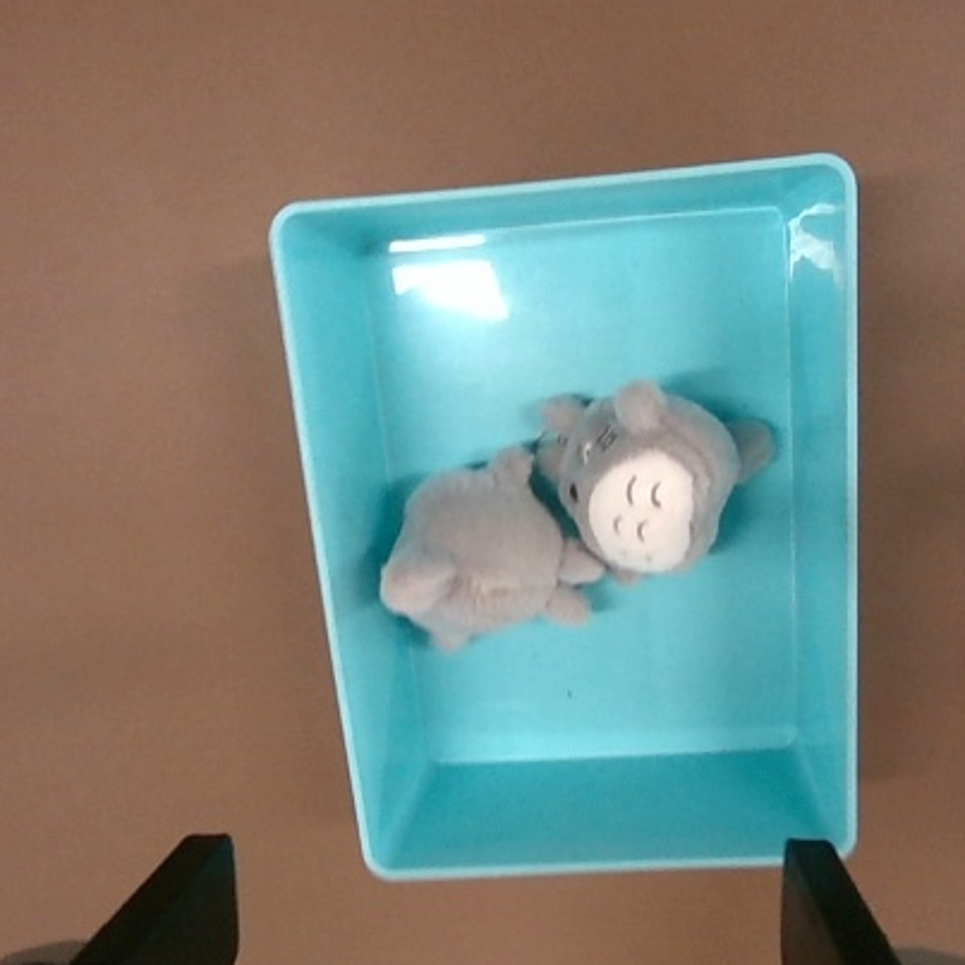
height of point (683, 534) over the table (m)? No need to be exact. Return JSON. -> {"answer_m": 0.07}
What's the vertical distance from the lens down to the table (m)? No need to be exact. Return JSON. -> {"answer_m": 0.50}
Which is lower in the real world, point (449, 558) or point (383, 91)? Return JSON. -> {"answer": "point (383, 91)"}
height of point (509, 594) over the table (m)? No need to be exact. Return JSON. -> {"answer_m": 0.07}
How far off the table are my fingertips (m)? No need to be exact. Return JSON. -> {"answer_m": 0.36}
